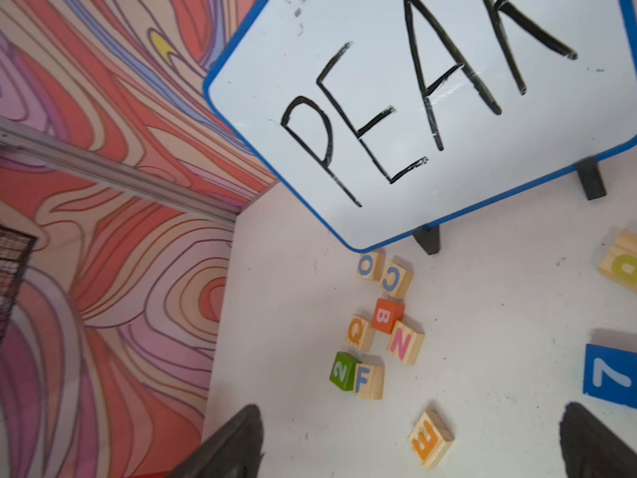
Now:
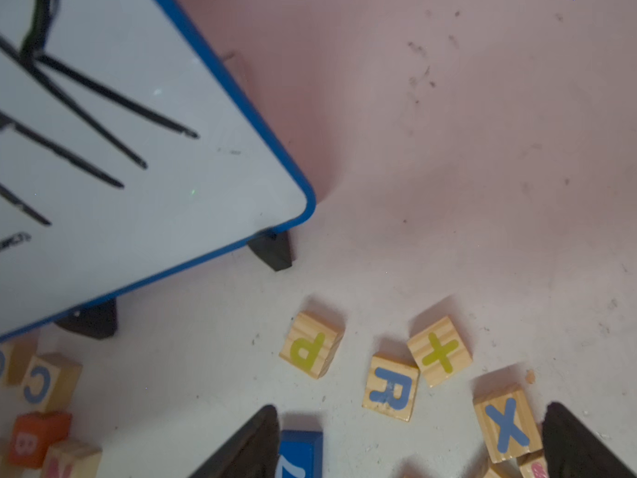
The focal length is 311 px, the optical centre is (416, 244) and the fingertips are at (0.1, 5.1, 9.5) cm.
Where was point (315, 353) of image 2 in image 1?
out of view
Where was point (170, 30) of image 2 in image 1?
out of view
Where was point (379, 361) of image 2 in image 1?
out of view
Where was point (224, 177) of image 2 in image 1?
[580, 97]
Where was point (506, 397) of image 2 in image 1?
out of view
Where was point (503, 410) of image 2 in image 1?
out of view
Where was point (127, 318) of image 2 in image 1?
[447, 242]
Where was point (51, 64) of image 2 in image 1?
[506, 10]
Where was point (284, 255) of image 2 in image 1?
[602, 182]
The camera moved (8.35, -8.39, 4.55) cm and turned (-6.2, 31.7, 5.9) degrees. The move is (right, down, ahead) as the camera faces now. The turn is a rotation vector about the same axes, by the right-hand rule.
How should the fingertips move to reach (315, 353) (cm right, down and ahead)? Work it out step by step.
Match in image 1: out of view, so can't triangulate
Depth ~ 20.0 cm
Right of the camera ~ -6.4 cm
Down from the camera ~ 6.5 cm
Offset = (right, down, depth) - fingertips = (-6.4, 6.5, 20.0) - (0.1, 5.1, 9.5) = (-6.5, 1.4, 10.5) cm
If I closed now, would that point be between the fingertips? no
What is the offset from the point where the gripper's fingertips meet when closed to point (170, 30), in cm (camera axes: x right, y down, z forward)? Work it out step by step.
Match in image 1: out of view, so can't triangulate
Depth ~ 12.2 cm
Right of the camera ~ -9.7 cm
Down from the camera ~ -7.9 cm
Offset = (right, down, depth) - fingertips = (-9.7, -7.9, 12.2) - (0.1, 5.1, 9.5) = (-9.8, -13.0, 2.7) cm
If I closed now, would that point be between the fingertips? no
